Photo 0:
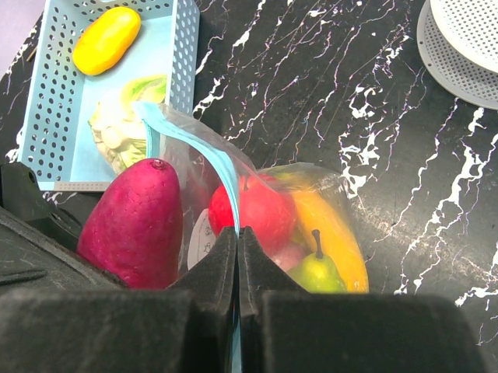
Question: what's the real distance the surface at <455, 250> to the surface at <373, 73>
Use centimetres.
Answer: approximately 21.9 cm

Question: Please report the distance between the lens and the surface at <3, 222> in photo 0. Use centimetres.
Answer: approximately 12.1 cm

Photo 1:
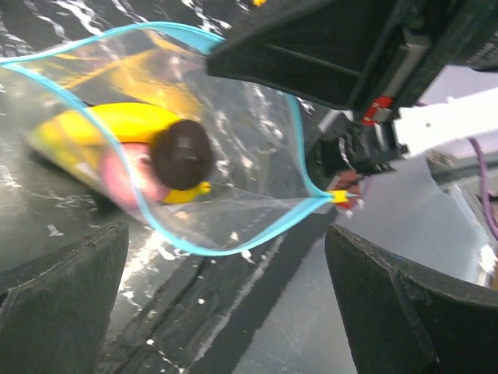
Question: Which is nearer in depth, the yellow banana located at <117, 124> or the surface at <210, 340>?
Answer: the yellow banana located at <117, 124>

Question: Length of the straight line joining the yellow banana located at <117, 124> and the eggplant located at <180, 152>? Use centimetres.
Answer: approximately 6.5 cm

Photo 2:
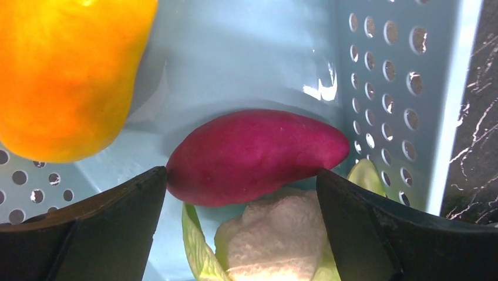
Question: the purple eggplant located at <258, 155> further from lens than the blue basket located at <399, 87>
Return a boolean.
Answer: true

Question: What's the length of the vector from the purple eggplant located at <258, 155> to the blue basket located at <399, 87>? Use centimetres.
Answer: approximately 7.1 cm

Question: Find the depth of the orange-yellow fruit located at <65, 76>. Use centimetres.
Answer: approximately 10.3 cm

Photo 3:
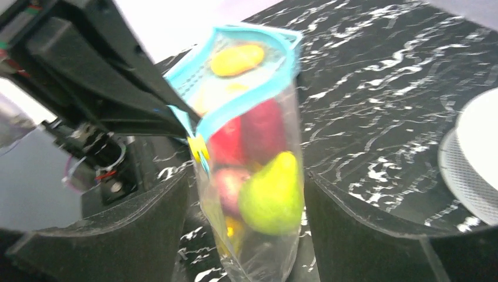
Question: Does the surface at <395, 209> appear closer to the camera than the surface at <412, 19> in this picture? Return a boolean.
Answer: true

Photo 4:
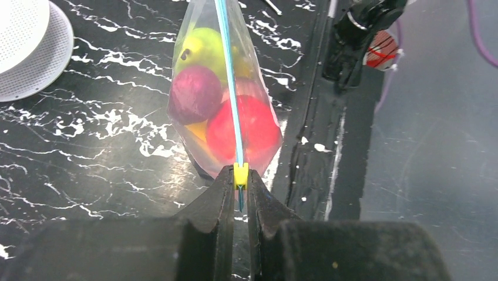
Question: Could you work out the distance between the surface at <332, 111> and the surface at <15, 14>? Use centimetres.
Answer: approximately 49.9 cm

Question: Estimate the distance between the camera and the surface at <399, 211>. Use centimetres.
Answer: approximately 41.9 cm

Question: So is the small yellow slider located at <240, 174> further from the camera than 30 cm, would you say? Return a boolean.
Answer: false

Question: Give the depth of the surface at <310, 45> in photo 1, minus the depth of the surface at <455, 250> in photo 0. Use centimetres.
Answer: -18.0 cm

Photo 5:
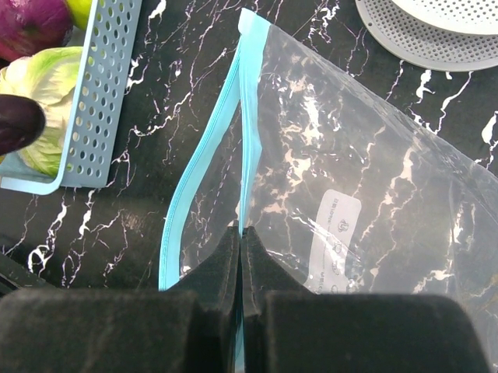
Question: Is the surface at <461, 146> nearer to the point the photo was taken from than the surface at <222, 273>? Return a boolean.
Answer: false

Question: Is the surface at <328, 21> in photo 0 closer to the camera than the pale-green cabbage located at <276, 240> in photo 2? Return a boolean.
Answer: false

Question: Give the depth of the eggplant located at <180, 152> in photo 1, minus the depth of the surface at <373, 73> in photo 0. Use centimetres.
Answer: -9.4 cm

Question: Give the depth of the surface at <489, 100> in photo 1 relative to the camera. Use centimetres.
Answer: approximately 40.0 cm

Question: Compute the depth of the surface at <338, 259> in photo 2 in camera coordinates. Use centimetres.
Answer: approximately 11.6 cm

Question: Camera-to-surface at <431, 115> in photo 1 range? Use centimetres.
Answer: approximately 42.8 cm

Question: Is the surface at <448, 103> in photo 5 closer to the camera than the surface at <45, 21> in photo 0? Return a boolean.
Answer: true

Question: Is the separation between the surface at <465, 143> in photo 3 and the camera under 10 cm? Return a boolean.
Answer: false

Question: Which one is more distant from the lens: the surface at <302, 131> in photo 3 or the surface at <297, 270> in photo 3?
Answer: the surface at <302, 131> in photo 3

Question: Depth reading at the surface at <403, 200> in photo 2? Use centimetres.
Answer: approximately 12.0 cm

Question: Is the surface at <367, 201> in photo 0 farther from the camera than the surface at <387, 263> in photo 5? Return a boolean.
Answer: true

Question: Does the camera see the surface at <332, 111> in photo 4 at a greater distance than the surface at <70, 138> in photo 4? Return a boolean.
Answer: true

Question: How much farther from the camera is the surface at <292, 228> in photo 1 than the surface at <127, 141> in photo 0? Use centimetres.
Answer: 13.7 cm

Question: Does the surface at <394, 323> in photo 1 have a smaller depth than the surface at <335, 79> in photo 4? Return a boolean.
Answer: true

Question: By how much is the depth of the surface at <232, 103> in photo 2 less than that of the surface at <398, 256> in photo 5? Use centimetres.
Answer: 15.9 cm

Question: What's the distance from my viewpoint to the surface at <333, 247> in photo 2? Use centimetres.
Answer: approximately 12.2 cm

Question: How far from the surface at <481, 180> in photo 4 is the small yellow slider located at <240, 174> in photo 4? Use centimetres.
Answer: approximately 53.4 cm

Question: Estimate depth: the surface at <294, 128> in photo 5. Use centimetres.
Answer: approximately 34.5 cm

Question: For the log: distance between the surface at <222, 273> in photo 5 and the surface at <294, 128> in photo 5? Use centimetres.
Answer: approximately 27.1 cm

